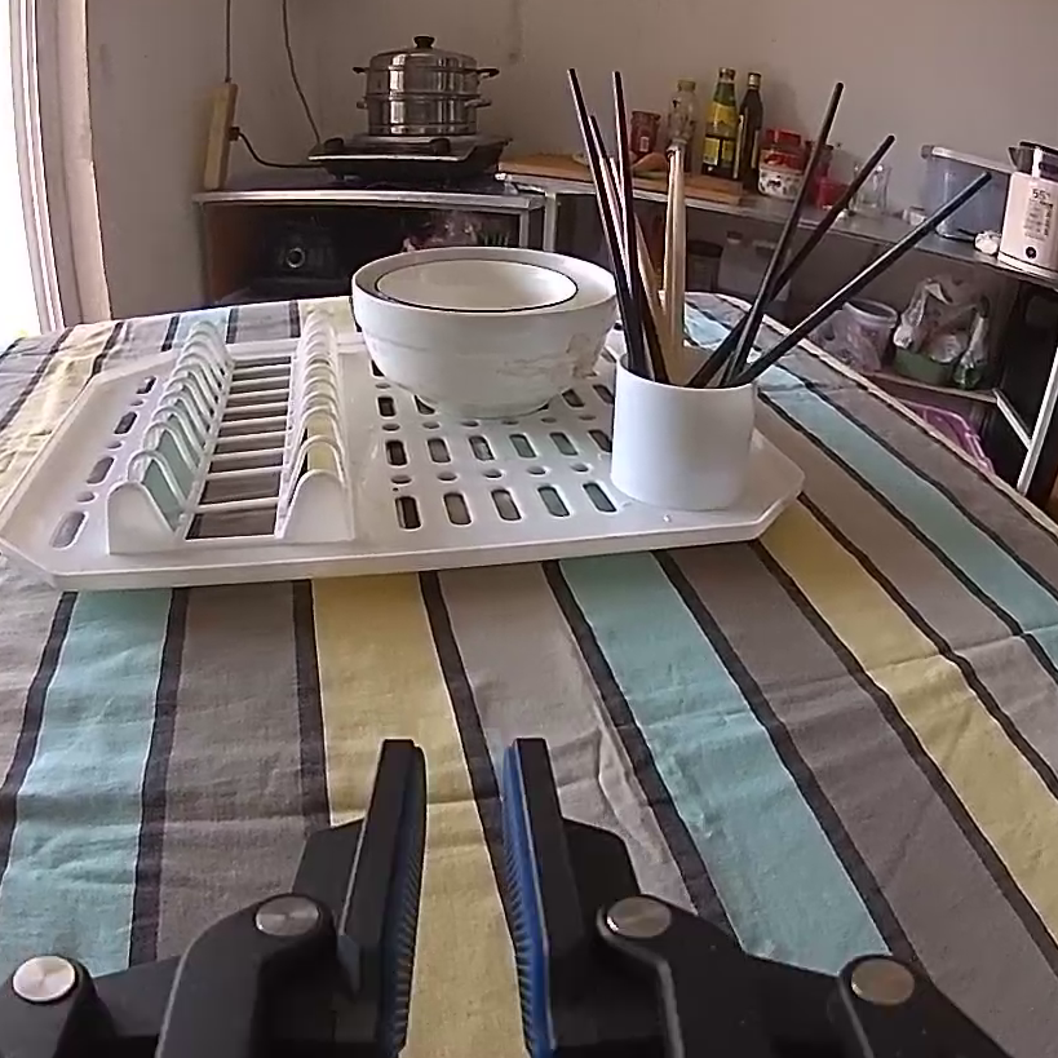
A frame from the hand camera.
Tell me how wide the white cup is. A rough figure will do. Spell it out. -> seven centimetres
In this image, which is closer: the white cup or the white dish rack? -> the white cup
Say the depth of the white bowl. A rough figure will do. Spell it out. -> thirty-nine centimetres
